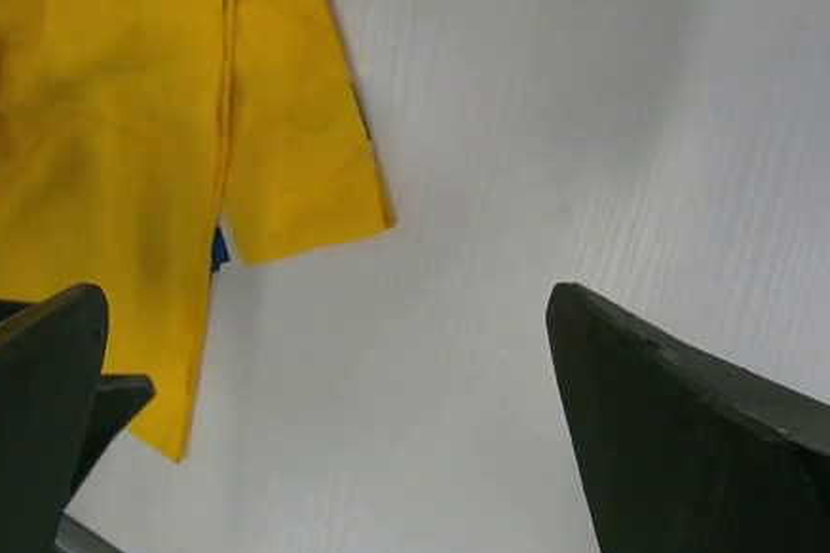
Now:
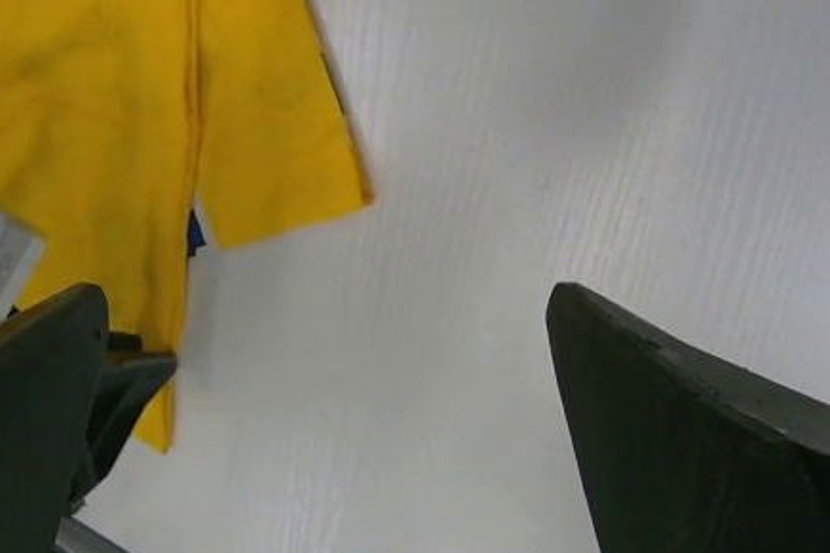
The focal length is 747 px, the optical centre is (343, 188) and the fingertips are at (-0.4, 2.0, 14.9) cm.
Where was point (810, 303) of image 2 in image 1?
[824, 326]
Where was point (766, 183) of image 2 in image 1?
[781, 209]
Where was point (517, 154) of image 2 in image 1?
[538, 180]
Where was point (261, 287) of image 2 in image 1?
[282, 304]
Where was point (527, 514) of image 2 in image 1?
[541, 533]
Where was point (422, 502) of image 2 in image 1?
[439, 520]
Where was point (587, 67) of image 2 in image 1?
[606, 96]
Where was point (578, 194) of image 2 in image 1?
[597, 218]
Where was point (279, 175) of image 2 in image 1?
[304, 196]
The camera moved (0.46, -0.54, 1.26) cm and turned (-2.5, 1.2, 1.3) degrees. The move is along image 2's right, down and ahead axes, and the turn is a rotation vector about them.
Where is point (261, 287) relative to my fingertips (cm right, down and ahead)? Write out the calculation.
Match in image 1: (282, 304)
Lens distortion: small
Without the rotation = (282, 304) rotated by (2.5, -1.2, -1.3) degrees = (269, 273)
Shift in y = 273 - 287 = -14 px
Pixels from centre = 273 - 188 = 85 px
Depth = (focal length · move down - pixels from centre · move ahead) / shift = (747 · (-0.54) - 85 · 1.26) / (-14) = (-403.38 - 107.1) / (-14) = -510.48 / (-14) = 36.5 cm
Right of the camera = (x - centre x) · depth / focal length = (261 - 343) · 36.5 / 747 = -4.0 cm
Down from the camera = (y - centre y) · depth / focal length = (287 - 188) · 36.5 / 747 = 4.8 cm
From the fingertips = (right, down, depth) - fingertips = (-4.0, 4.8, 36.5) - (-0.4, 2.0, 14.9) = (-3.6, 2.8, 21.6) cm
Would closing now pinch that exact spot? no
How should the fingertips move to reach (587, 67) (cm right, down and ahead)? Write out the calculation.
Match in image 1: (606, 96)
Lens distortion: small
Without the rotation = (606, 96) rotated by (2.5, -1.2, -1.3) degrees = (588, 58)
Shift in y = 58 - 67 = -9 px, too small to triangulate
Depth ≈ 27.1 cm
Right of the camera = (x - centre x) · depth / focal length = (587 - 343) · 27.1 / 747 = 8.9 cm
Down from the camera = (y - centre y) · depth / focal length = (67 - 188) · 27.1 / 747 = -4.4 cm
From the fingertips = (right, down, depth) - fingertips = (8.9, -4.4, 27.1) - (-0.4, 2.0, 14.9) = (9.3, -6.4, 12.2) cm
Would closing now pinch that exact spot? no
